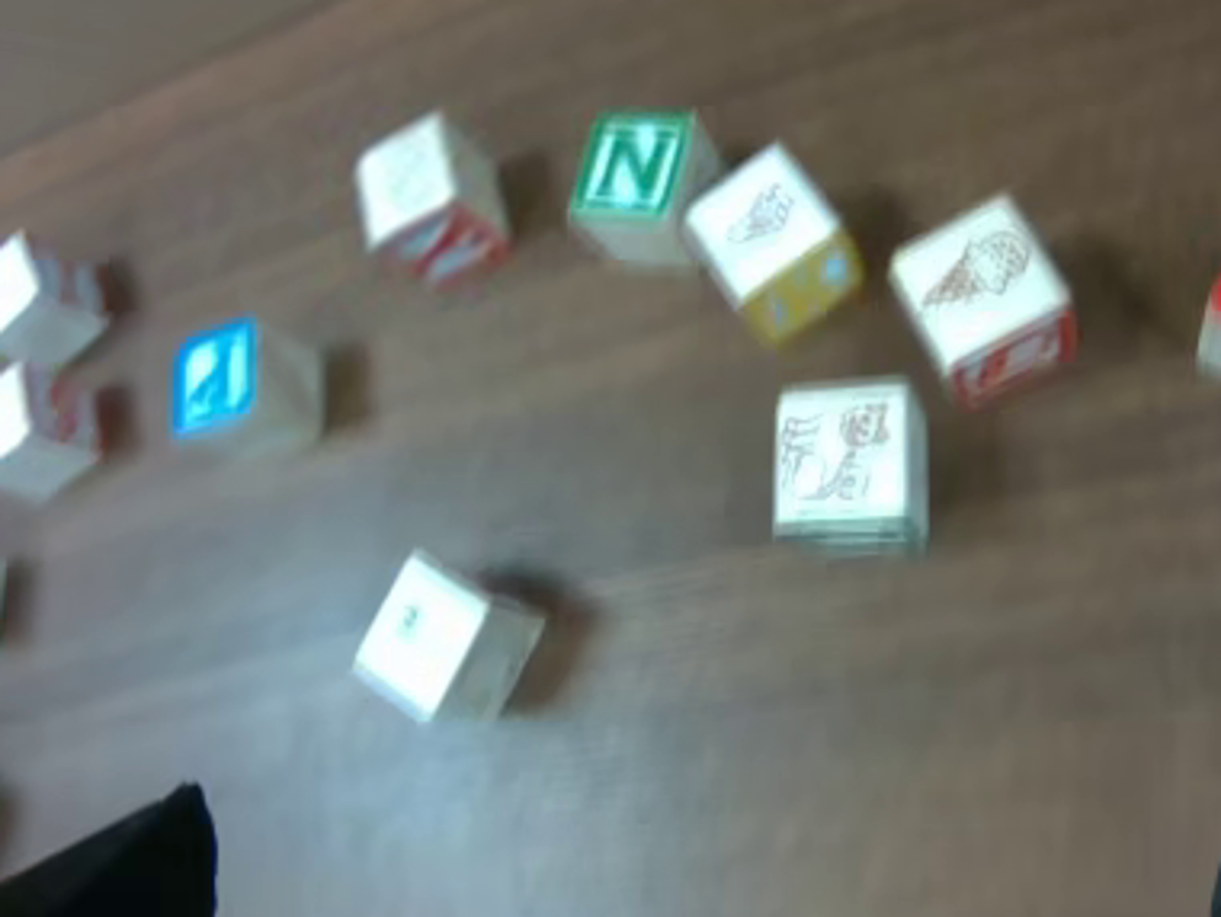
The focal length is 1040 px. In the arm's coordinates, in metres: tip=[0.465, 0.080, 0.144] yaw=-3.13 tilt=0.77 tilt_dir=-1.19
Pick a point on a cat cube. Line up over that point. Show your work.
Cat cube: pixel (985, 296)
Going straight down, the gripper lands at: (939, 809)
Gap right in the image ≈ 0.019 m
Gap up in the image ≈ 0.109 m
Image right, in the arm's axes = (cos(yaw), sin(yaw)) = (cos(-3.13), sin(-3.13)) = (-1.000, -0.012)
Image up, in the arm's axes = (-sin(yaw), cos(yaw)) = (0.012, -1.000)
Move = gap right × image right + gap up × image up = 0.019 × (-1.000, -0.012) + 0.109 × (0.012, -1.000) = (-0.018, -0.109) m
Target = tip + move = (0.465, 0.080) + (-0.018, -0.109) = (0.447, -0.029) m
Length of the move = √((-0.018)² + (-0.109)²) = 0.110 m
Already lined up (within 0.02 m)? 0.110 ≥ 0.02, so no
